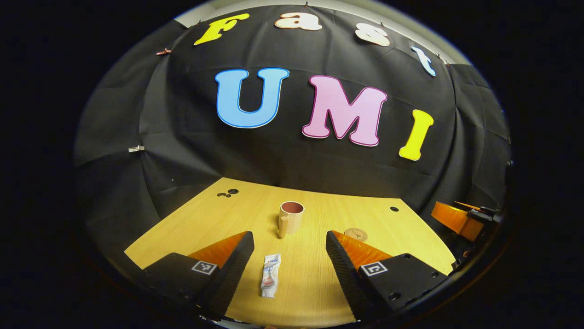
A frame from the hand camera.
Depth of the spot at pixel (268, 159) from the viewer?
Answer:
About 0.679 meters
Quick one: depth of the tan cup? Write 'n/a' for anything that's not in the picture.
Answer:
About 0.407 meters
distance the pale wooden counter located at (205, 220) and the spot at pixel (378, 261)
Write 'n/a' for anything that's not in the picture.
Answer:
About 0.524 meters
